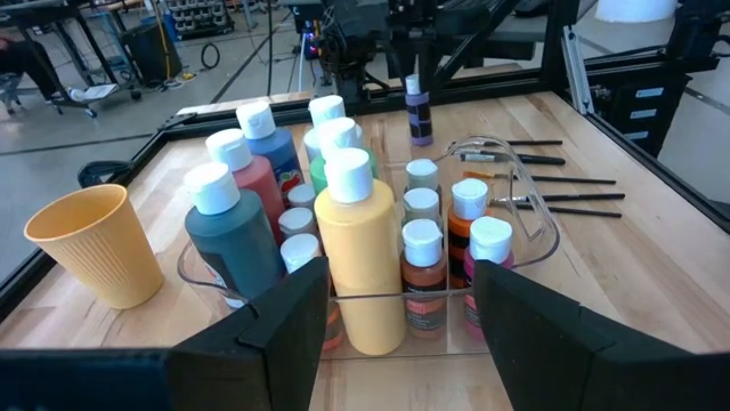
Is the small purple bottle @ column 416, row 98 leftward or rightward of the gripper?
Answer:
right
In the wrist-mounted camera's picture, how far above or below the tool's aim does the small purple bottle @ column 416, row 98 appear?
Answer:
up 2.4 centimeters
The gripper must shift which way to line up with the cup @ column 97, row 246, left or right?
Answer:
left
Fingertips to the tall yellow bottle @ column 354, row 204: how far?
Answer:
10.9 centimeters
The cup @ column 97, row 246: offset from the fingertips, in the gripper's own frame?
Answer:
left 24.2 centimeters; down 8.1 centimeters; forward 18.5 centimeters
